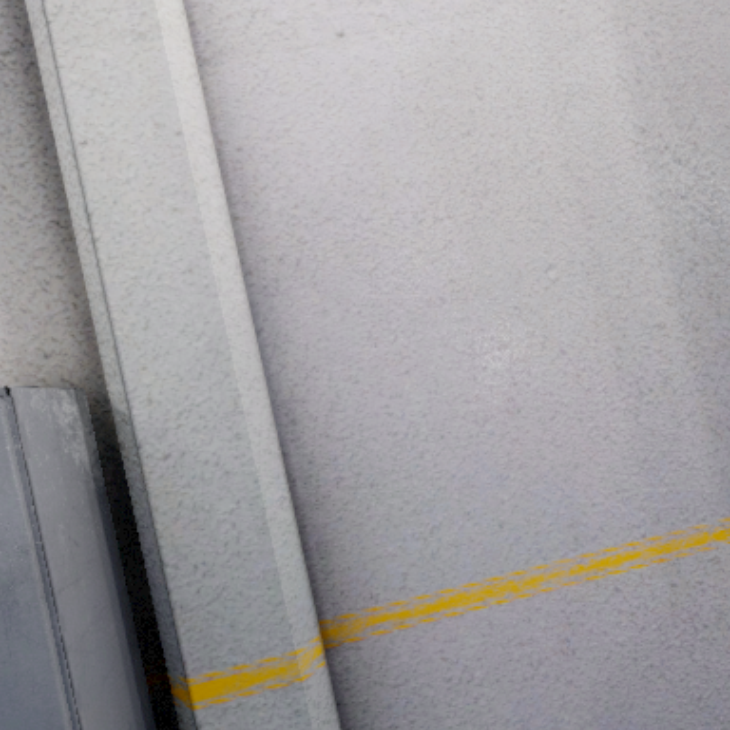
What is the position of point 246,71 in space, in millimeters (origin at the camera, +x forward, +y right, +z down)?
(2514, -488, -1202)

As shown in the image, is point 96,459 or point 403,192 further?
point 403,192

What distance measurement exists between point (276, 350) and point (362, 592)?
3.39 ft

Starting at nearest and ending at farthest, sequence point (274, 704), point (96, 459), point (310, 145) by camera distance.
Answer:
point (274, 704) → point (96, 459) → point (310, 145)

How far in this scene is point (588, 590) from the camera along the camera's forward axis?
2.51 m

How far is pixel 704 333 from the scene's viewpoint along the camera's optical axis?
2.62m

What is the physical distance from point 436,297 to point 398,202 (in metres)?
0.42

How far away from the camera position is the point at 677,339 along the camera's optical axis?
2.61m

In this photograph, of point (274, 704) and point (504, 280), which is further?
point (504, 280)

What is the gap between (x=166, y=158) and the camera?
223 centimetres

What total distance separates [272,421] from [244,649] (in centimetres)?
82

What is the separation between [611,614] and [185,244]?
2.25 meters

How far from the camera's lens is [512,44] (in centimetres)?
262

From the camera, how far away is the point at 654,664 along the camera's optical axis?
8.27 ft

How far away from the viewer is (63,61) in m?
2.22

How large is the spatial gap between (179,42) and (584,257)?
182 cm

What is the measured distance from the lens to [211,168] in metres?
2.31

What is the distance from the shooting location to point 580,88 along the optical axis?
263cm

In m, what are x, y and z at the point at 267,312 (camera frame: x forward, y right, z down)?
(2.46, -0.40, -0.21)

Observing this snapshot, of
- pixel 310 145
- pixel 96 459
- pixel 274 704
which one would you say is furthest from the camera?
pixel 310 145

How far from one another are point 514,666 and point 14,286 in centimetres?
252

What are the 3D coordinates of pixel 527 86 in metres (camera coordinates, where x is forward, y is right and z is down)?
(2.61, 0.69, -1.18)

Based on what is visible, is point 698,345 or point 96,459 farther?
point 698,345
